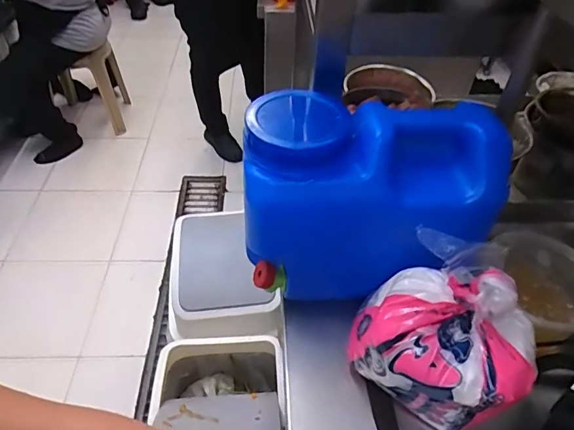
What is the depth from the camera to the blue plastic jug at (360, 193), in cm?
56.4
